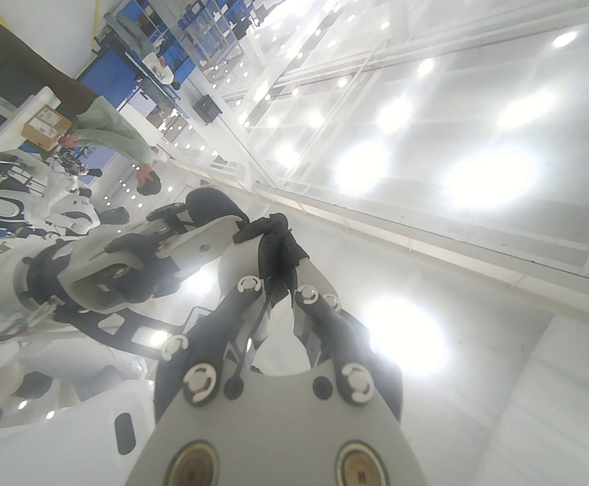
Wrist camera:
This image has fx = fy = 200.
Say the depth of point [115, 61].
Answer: 4.36 m from the camera.
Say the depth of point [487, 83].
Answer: 3.34 m from the camera.
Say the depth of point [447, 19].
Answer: 3.84 m from the camera.
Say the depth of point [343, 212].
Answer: 4.10 m from the camera.
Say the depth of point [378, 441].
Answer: 0.05 m from the camera.
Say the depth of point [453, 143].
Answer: 3.45 m from the camera.
